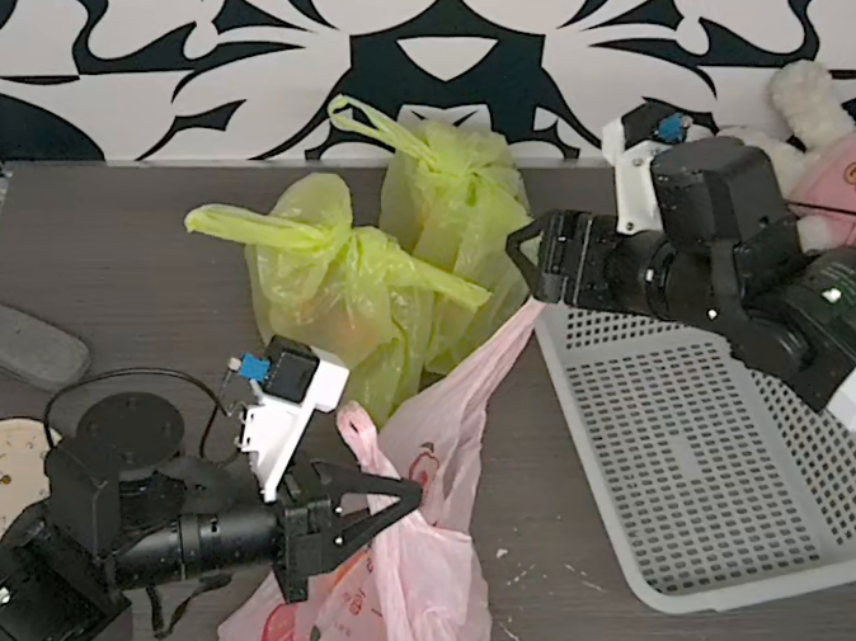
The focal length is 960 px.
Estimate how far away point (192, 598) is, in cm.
61.2
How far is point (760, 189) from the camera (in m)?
0.545
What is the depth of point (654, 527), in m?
0.921
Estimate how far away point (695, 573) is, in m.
0.891
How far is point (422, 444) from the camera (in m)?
0.813
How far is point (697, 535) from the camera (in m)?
0.910
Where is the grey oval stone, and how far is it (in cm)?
(47, 357), 100.8 cm
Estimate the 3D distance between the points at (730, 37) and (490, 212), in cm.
41.0
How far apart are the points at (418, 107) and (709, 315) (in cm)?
69.6
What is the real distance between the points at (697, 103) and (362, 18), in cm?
43.7
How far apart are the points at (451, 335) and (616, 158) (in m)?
0.349
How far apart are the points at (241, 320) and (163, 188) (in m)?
0.274
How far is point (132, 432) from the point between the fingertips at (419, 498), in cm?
20.3
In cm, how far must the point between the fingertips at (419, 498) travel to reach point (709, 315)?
21.8
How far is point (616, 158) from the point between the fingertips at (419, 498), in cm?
27.3
